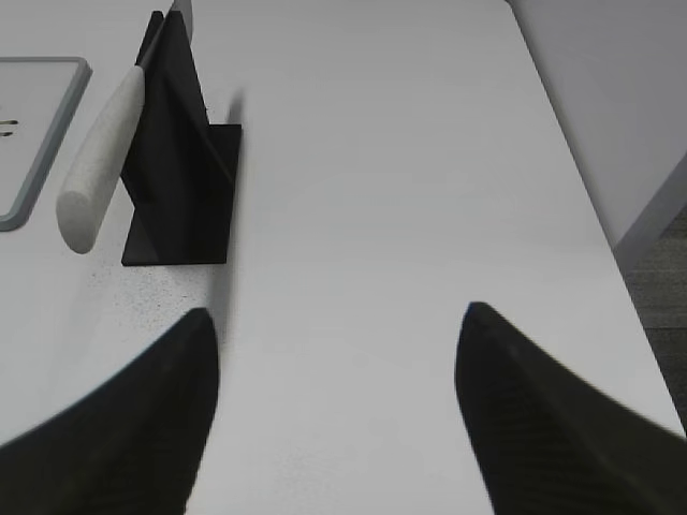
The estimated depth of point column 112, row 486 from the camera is 7 centimetres.
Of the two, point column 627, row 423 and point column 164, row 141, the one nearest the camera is point column 627, row 423.
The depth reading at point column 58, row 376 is 35 centimetres.
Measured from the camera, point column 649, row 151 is 39 centimetres away.
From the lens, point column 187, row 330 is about 10 centimetres away.
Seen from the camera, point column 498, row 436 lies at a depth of 10 centimetres.
